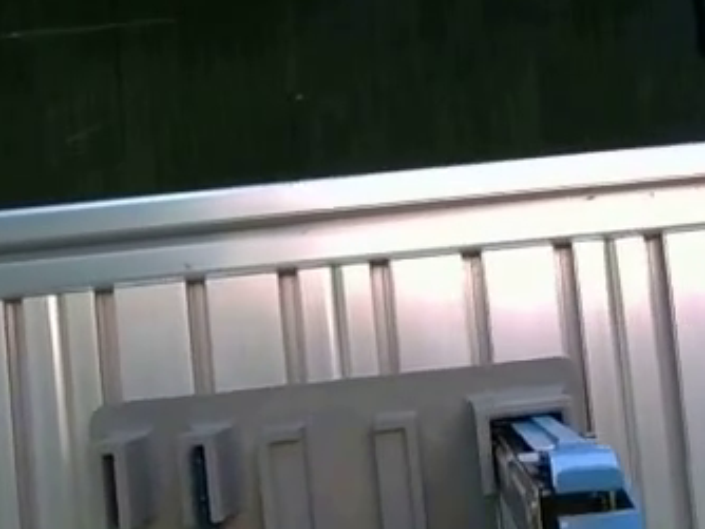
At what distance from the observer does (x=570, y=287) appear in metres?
0.356

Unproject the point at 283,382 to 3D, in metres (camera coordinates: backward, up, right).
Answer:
(-0.361, -0.050, -0.028)

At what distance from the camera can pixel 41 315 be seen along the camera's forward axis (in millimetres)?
376

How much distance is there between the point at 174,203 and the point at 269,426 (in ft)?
0.342

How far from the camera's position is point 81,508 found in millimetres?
365

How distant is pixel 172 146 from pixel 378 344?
920 millimetres

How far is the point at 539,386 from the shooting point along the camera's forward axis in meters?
0.343

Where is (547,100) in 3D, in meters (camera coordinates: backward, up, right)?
(-1.166, 0.232, 0.275)

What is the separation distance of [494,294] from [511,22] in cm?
91.8

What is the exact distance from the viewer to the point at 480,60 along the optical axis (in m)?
1.184

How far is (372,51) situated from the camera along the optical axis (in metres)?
1.204

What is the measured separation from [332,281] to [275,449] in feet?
0.246

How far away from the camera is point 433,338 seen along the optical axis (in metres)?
0.357

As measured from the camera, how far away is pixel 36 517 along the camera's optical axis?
1.207 ft

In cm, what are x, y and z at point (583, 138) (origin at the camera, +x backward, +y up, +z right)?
(-115.3, 17.8, 32.4)

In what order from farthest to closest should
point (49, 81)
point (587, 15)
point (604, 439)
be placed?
point (49, 81) → point (587, 15) → point (604, 439)

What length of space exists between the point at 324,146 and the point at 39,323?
847mm

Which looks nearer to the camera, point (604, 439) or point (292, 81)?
point (604, 439)

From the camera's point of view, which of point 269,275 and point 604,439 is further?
point 269,275

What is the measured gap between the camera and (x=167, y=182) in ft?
3.988

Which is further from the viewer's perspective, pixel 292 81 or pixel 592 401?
pixel 292 81

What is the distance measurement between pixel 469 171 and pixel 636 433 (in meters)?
0.134

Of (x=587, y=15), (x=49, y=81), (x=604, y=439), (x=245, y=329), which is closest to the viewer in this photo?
(x=604, y=439)
